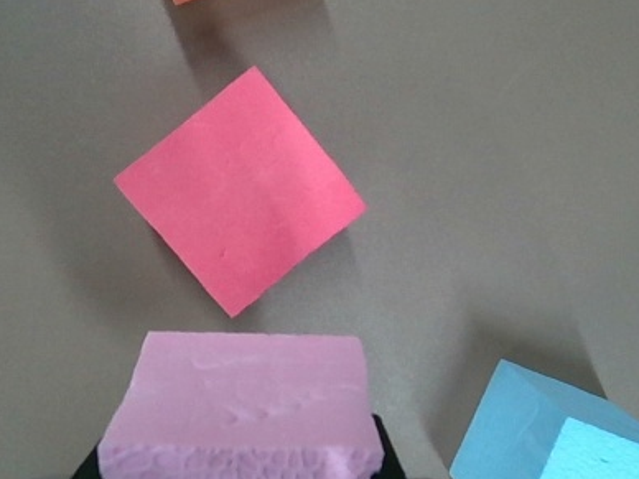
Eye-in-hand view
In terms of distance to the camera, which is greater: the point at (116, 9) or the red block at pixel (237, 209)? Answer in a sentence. Of the two, the point at (116, 9) and the red block at pixel (237, 209), the farther is the point at (116, 9).
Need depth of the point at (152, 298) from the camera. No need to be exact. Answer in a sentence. The depth of the point at (152, 298) is 269 millimeters.
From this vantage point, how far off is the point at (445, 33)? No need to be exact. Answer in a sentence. From the look of it, the point at (445, 33) is 269 millimeters from the camera.
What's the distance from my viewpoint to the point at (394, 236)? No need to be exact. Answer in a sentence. The camera sees the point at (394, 236) at a depth of 280 millimeters.
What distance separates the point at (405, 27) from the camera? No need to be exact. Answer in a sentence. The distance from the camera to the point at (405, 27) is 267 millimeters.
